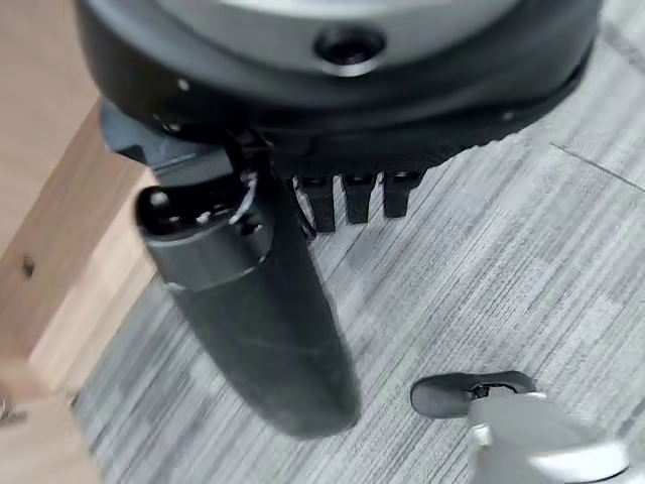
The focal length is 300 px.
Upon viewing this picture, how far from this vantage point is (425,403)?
1.615ft

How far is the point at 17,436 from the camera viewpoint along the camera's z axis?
0.56 meters

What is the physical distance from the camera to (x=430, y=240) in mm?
545

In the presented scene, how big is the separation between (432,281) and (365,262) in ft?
0.41

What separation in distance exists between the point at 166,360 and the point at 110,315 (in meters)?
0.15

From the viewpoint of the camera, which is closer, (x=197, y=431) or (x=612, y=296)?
(x=612, y=296)

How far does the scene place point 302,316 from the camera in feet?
0.25

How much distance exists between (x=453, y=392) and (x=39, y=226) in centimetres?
90.8

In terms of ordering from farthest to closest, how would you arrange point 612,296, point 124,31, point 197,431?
point 197,431 → point 612,296 → point 124,31

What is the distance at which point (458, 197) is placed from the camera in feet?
1.78

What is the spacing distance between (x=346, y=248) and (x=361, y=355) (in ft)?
0.65

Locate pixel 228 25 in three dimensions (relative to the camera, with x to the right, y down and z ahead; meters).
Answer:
(-0.012, -0.030, 0.041)

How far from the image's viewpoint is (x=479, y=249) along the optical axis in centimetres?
52.2

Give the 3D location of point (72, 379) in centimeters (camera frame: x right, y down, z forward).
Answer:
(-52.9, 27.3, 64.3)

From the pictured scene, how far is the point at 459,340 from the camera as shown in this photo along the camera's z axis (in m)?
0.52

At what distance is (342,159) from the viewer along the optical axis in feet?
0.22

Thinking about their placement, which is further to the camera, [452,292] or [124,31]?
[452,292]

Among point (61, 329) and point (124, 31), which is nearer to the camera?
point (124, 31)

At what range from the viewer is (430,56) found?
4.4 centimetres

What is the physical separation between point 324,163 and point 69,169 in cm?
83.7

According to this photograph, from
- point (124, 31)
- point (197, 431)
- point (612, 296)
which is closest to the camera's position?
point (124, 31)

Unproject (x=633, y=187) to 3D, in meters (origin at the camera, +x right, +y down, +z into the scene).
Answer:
(0.494, -0.102, 0.473)

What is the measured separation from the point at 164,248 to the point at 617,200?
0.66 meters
